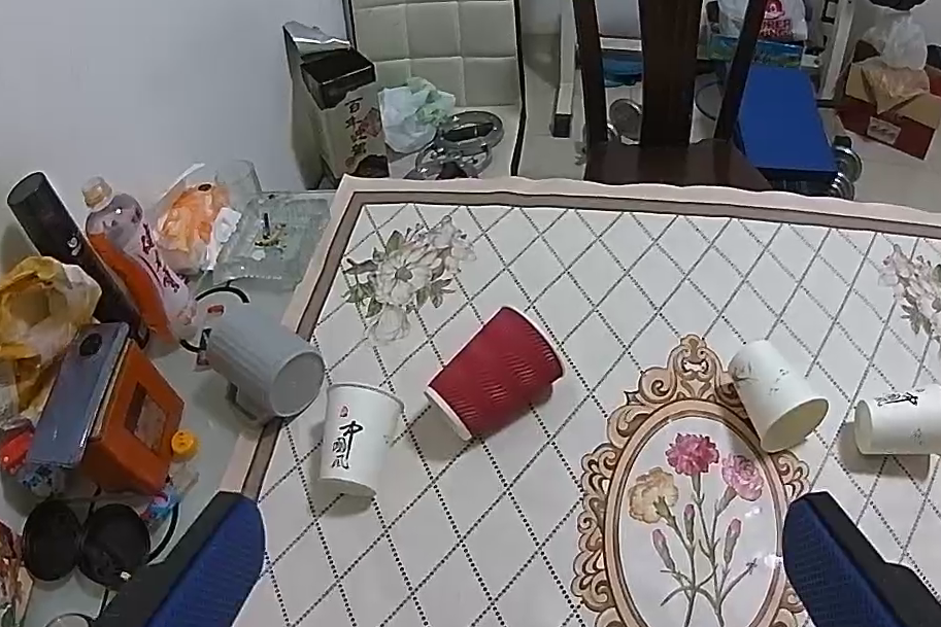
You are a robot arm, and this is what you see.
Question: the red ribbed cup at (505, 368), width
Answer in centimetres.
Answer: roughly 8.2 cm

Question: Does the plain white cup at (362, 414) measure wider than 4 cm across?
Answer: yes

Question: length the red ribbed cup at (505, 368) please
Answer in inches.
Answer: roughly 4.6 in

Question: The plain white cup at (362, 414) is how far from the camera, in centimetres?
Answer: roughly 55.9 cm

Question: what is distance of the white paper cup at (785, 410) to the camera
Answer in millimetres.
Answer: roughly 533 mm

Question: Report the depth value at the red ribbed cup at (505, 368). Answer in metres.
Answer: roughly 0.578 m

